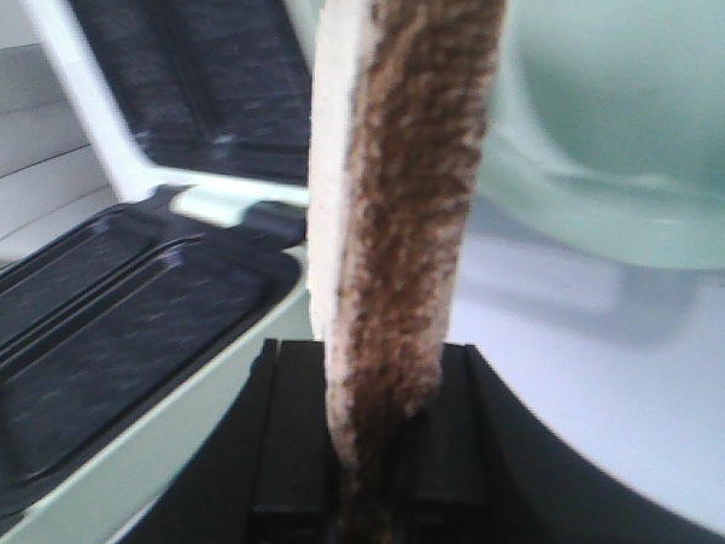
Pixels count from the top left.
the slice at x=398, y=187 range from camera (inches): 2.8
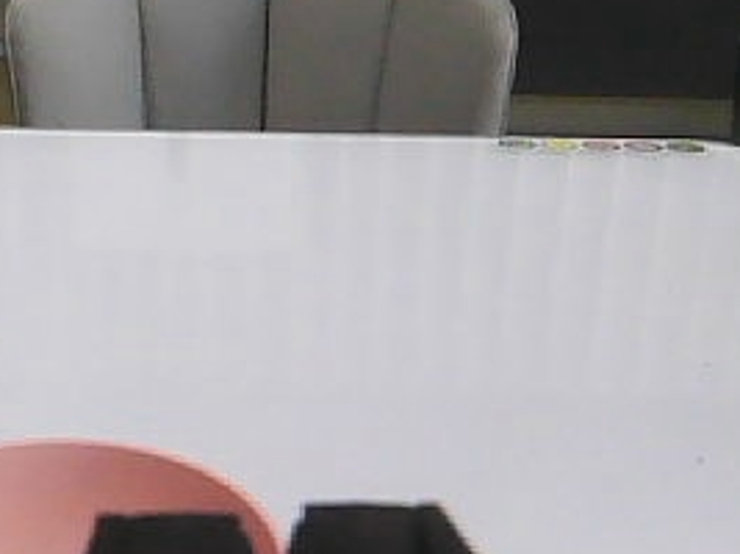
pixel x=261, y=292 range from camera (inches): 26.3
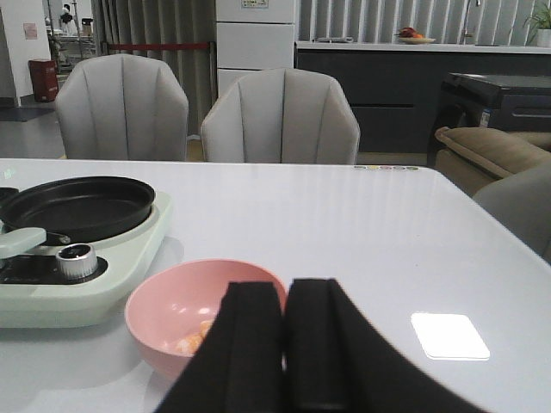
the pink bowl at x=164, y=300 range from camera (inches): 14.9
